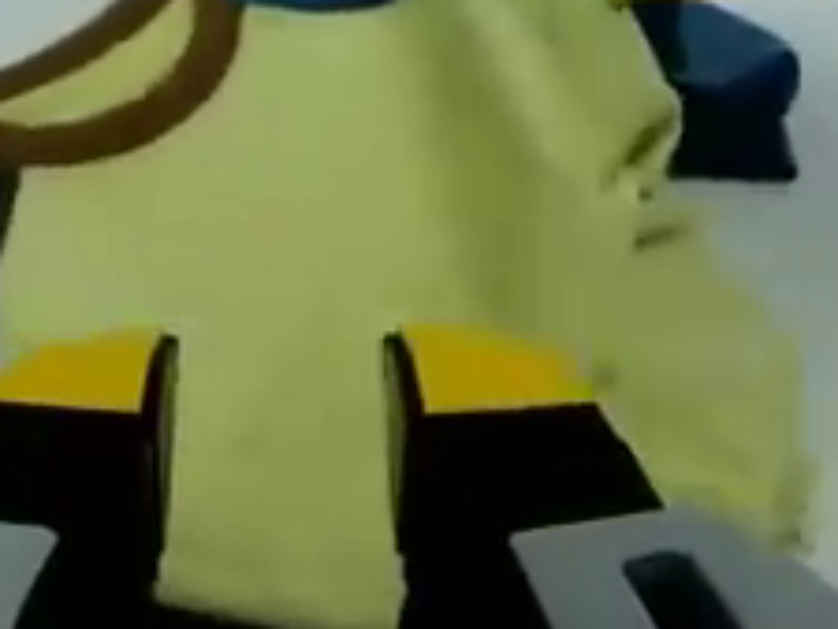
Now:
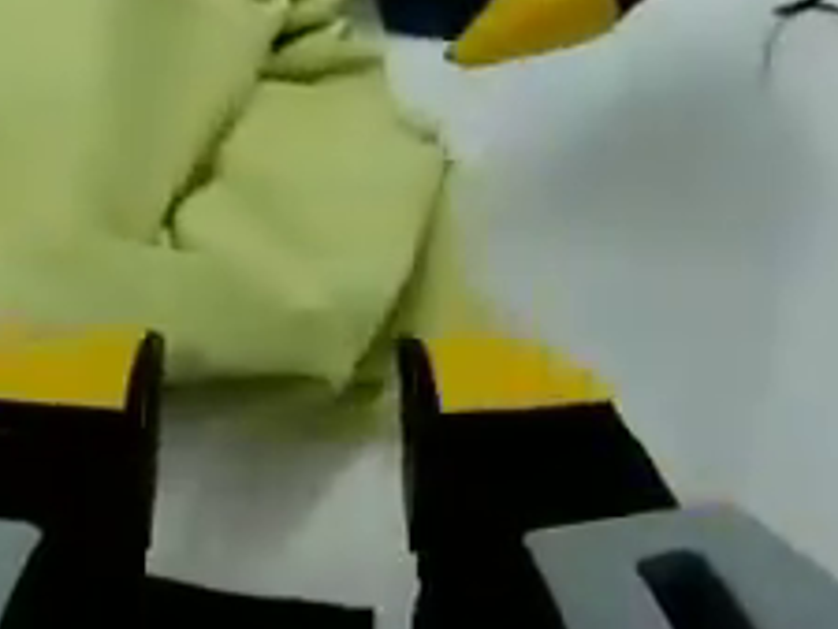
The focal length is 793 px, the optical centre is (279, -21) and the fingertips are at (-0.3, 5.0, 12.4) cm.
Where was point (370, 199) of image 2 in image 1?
[751, 392]
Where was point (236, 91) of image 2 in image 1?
[612, 289]
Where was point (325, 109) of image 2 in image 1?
[673, 288]
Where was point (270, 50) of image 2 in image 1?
[632, 238]
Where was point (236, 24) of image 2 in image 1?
[600, 214]
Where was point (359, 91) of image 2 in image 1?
[684, 258]
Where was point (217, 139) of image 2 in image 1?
[606, 337]
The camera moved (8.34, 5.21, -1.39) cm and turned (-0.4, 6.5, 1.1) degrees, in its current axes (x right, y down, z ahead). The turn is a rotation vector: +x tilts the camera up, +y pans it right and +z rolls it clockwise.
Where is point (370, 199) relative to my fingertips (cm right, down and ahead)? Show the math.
Match in image 1: (751, 392)
Lens distortion: too large to triangulate
Estimated depth ≈ 17.9 cm
Right of the camera = (x − centre x) × depth ÷ focal length = (370 − 279) × 17.9 ÷ 793 = 2.1 cm
Down from the camera = (y − centre y) × depth ÷ focal length = (199 − (-21)) × 17.9 ÷ 793 = 5.0 cm
Offset = (right, down, depth) − fingertips = (2.1, 5.0, 17.9) − (-0.3, 5.0, 12.4) = (2.4, 0.0, 5.5) cm
Between the fingers? no
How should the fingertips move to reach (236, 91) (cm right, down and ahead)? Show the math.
Match in image 1: (612, 289)
Lens distortion: too large to triangulate
Estimated depth ≈ 21.9 cm
Right of the camera = (x − centre x) × depth ÷ focal length = (236 − 279) × 21.9 ÷ 793 = -1.2 cm
Down from the camera = (y − centre y) × depth ÷ focal length = (91 − (-21)) × 21.9 ÷ 793 = 3.1 cm
Offset = (right, down, depth) − fingertips = (-1.2, 3.1, 21.9) − (-0.3, 5.0, 12.4) = (-0.9, -1.9, 9.5) cm
Between the fingers? no
